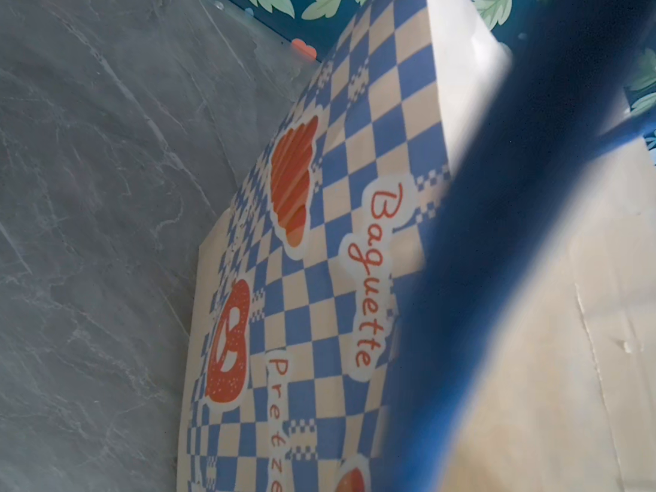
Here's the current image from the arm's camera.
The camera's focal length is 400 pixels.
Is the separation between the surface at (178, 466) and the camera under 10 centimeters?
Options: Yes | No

No

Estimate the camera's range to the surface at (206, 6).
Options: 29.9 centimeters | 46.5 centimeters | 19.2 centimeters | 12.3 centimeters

46.5 centimeters

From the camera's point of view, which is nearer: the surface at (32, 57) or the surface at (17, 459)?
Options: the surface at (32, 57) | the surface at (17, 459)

the surface at (17, 459)

